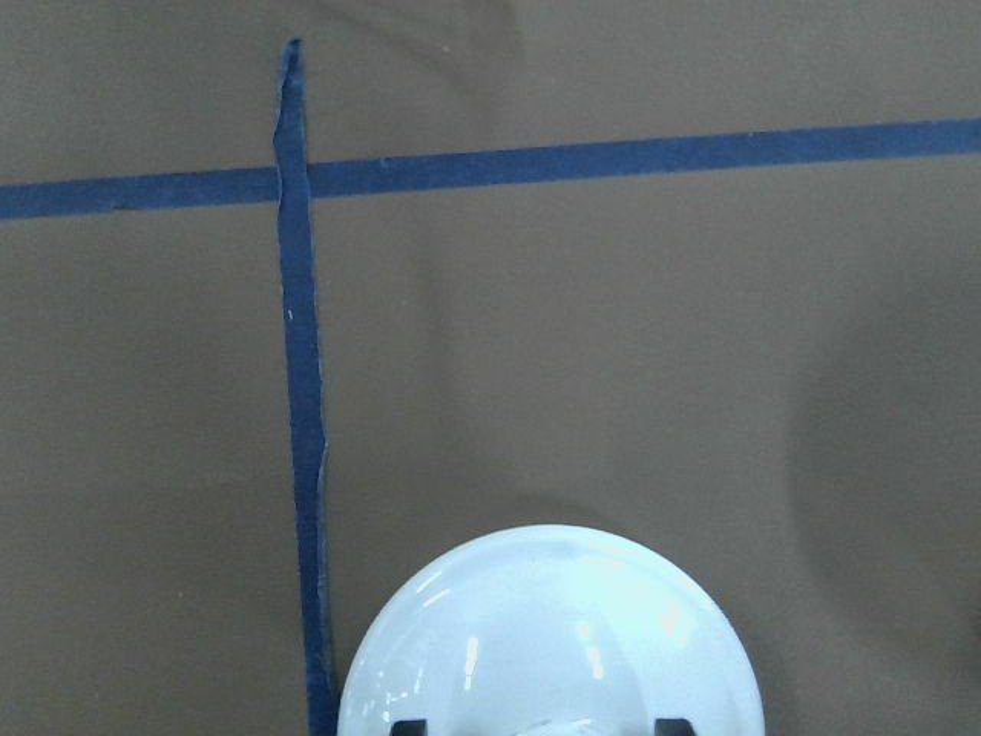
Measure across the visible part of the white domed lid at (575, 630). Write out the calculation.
True size: about 9.3 cm
Opposite edges: (368, 630), (733, 630)
Size in the image = 733 - 368 = 365 px
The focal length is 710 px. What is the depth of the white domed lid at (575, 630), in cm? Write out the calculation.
Depth = focal length * true size / size in the image = 710 * 9.3 / 365 = 18.1 cm
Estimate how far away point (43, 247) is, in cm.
19.4
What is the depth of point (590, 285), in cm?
19.5
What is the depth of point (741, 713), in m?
0.18
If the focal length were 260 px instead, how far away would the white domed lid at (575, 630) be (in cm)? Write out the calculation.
Depth = focal length * true size / size in the image = 260 * 9.3 / 365 = 6.6 cm
